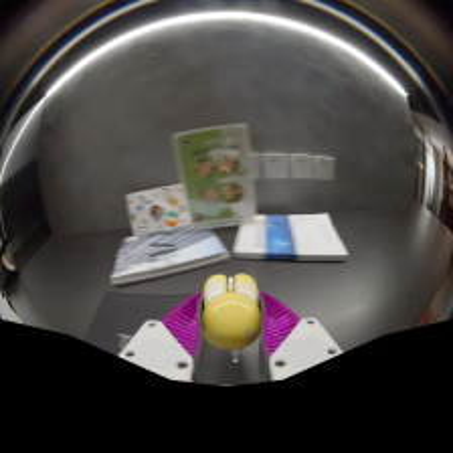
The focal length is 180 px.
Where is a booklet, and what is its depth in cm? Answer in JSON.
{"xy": [215, 168], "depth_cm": 49.7}
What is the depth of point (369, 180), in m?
0.598
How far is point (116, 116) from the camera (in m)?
0.448
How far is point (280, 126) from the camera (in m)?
0.513
